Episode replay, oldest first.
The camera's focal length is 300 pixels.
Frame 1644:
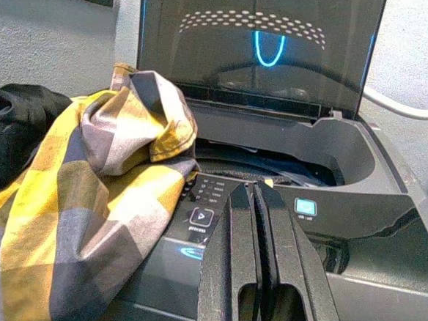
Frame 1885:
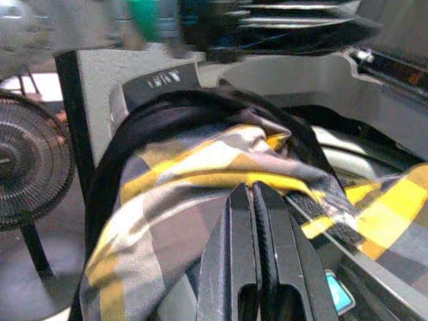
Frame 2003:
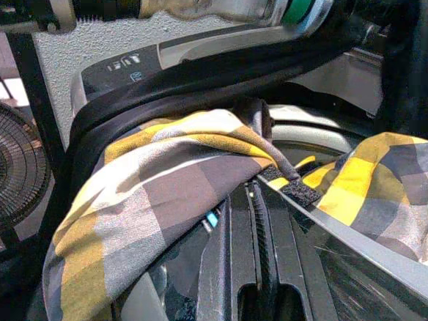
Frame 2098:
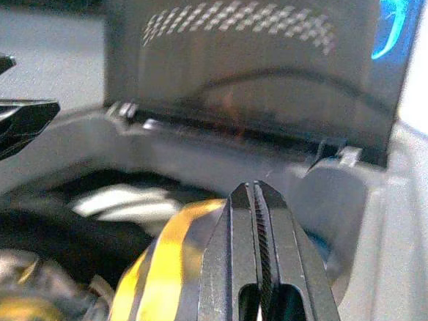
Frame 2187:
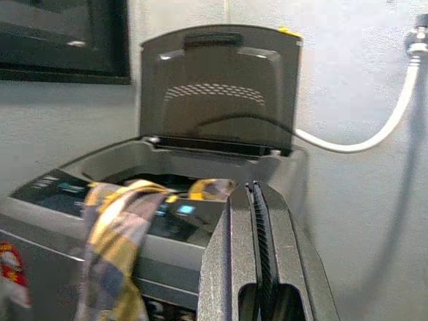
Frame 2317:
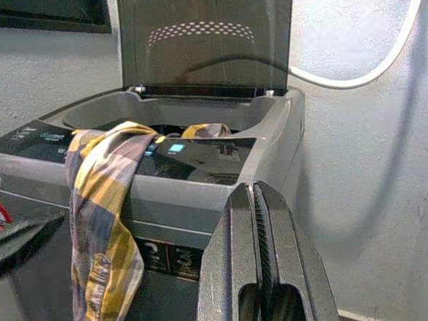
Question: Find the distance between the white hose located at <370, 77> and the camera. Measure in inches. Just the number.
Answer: 22.3

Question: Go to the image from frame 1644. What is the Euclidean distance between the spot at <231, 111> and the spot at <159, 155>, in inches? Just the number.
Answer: 12.5

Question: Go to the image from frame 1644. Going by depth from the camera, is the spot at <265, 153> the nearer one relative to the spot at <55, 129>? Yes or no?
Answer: no

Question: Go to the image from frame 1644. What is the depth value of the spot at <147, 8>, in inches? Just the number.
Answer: 22.0

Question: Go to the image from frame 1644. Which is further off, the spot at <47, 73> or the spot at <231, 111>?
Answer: spot at <47, 73>

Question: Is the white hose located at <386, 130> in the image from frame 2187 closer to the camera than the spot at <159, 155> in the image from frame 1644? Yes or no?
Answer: no

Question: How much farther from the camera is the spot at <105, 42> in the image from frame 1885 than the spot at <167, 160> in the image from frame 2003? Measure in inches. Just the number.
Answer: 2.0

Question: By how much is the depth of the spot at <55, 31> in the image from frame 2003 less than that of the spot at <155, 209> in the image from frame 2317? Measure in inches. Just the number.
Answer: 5.5

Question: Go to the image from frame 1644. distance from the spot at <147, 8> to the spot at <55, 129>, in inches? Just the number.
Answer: 18.2

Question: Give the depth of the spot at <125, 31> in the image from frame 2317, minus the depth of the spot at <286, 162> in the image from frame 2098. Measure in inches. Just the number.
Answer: 14.2

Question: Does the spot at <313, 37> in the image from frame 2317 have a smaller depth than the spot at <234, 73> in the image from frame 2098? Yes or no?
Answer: no

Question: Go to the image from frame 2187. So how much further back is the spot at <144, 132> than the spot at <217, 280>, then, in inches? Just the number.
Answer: 29.2

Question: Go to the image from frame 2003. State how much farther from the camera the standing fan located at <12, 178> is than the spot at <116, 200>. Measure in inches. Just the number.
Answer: 21.9

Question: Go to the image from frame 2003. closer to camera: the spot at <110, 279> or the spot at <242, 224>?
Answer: spot at <242, 224>

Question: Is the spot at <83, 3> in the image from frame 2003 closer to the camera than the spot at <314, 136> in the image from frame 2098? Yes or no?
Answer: yes

